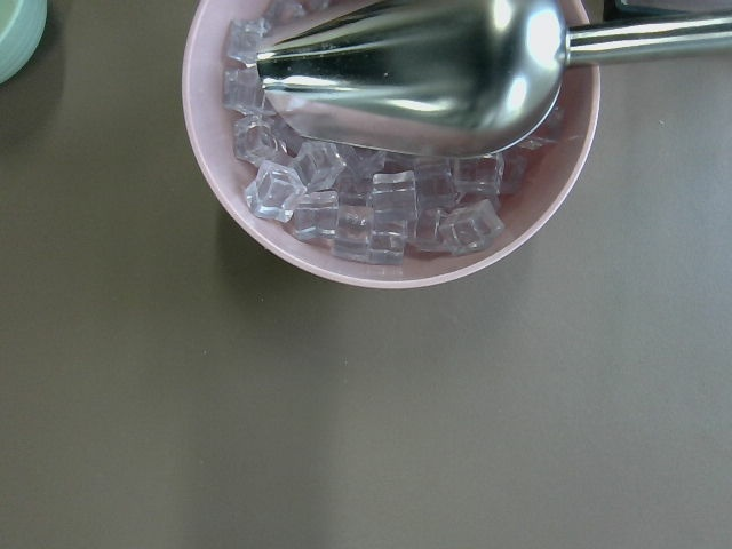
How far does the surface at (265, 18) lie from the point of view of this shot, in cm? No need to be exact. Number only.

29

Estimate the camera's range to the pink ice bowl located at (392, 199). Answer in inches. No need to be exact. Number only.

11

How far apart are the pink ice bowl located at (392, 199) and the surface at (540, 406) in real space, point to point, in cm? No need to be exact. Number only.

16

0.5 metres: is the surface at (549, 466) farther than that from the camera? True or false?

false

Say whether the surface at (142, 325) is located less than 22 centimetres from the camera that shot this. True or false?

false

